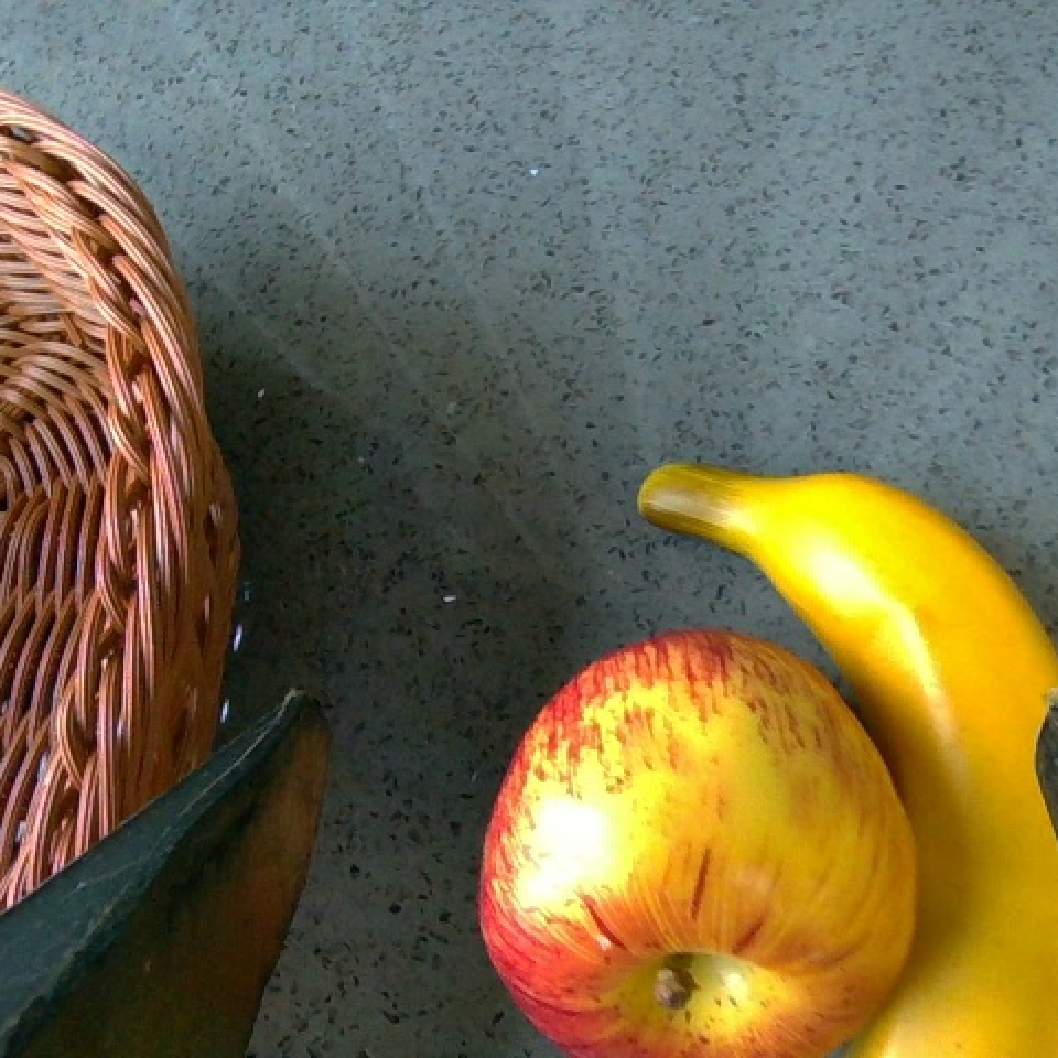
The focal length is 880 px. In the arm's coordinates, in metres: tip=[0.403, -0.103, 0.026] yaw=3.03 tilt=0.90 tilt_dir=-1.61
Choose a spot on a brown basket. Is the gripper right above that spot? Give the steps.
Brown basket: pixel (65, 552)
Going straight down, the gripper lands at: (669, 756)
Gap right in the picture ≈ -0.149 m
Gap up in the picture ≈ 0.057 m
Picture right, in the arm's axes = (cos(yaw), sin(yaw)) = (cos(3.03), sin(3.03)) = (-0.994, 0.111)
Picture up, in the arm's axes = (-sin(yaw), cos(yaw)) = (-0.111, -0.994)
Move = gap right × picture right + gap up × picture up = -0.149 × (-0.994, 0.111) + 0.057 × (-0.111, -0.994) = (0.142, -0.073) m
Target = tip + move = (0.403, -0.103) + (0.142, -0.073) = (0.545, -0.176) m
Length of the move = √(0.142² + (-0.073)²) = 0.160 m
Lined up (within 0.02 m)? 0.160 ≥ 0.02, so no
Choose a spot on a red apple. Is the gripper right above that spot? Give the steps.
Red apple: pixel (697, 871)
Going straight down, the gripper lands at: (669, 756)
Gap right in the picture ≈ 0.004 m
Gap up in the picture ≈ -0.016 m
Picture right, in the arm's axes = (cos(yaw), sin(yaw)) = (cos(3.03), sin(3.03)) = (-0.994, 0.111)
Picture up, in the arm's axes = (-sin(yaw), cos(yaw)) = (-0.111, -0.994)
Move = gap right × picture right + gap up × picture up = 0.004 × (-0.994, 0.111) + (-0.016) × (-0.111, -0.994) = (-0.002, 0.016) m
Target = tip + move = (0.403, -0.103) + (-0.002, 0.016) = (0.401, -0.087) m
Length of the move = √((-0.002)² + 0.016²) = 0.016 m
Lined up (within 0.02 m)? 0.016 < 0.02, so yes
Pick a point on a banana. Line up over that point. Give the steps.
Banana: pixel (946, 660)
Going straight down, the gripper lands at: (669, 756)
Gap right in the picture ≈ 0.053 m
Gap up in the picture ≈ 0.023 m
Picture right, in the arm's axes = (cos(yaw), sin(yaw)) = (cos(3.03), sin(3.03)) = (-0.994, 0.111)
Picture up, in the arm's axes = (-sin(yaw), cos(yaw)) = (-0.111, -0.994)
Move = gap right × picture right + gap up × picture up = 0.053 × (-0.994, 0.111) + 0.023 × (-0.111, -0.994) = (-0.055, -0.017) m
Target = tip + move = (0.403, -0.103) + (-0.055, -0.017) = (0.348, -0.120) m
Length of the move = √((-0.055)² + (-0.017)²) = 0.058 m
Lined up already (within 0.02 m)? 0.058 ≥ 0.02, so no
